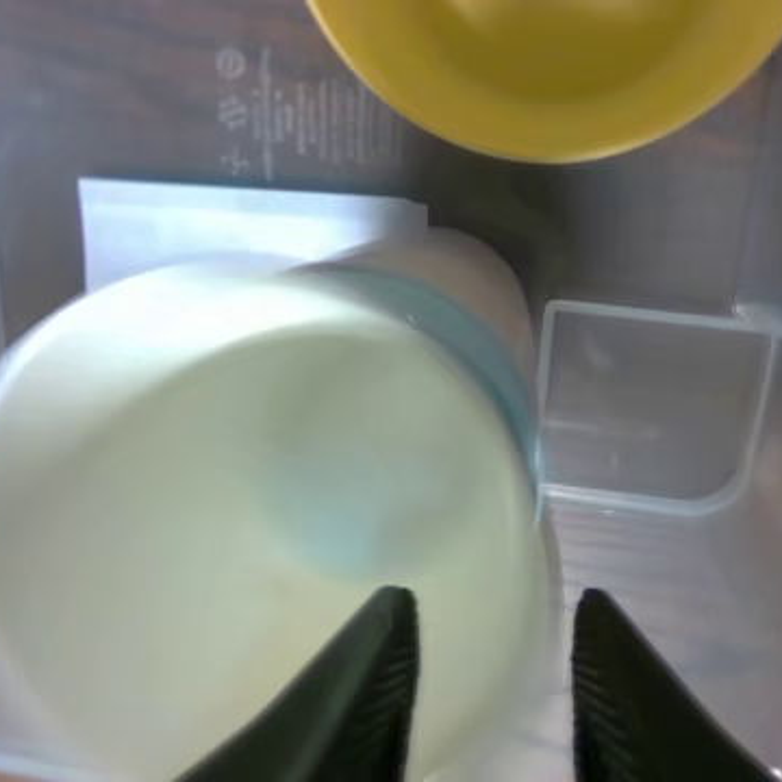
Query: Is the yellow bowl seen at column 544, row 79 still farther away than 20cm along the line the tool tip is pointing?
Result: No
Query: Which direction, up or down in its own view, must the hand go to point right at the yellow bowl seen at column 544, row 79?
Result: Up
Query: Operator question: is the yellow bowl seen at column 544, row 79 on the right of the gripper?
Result: Yes
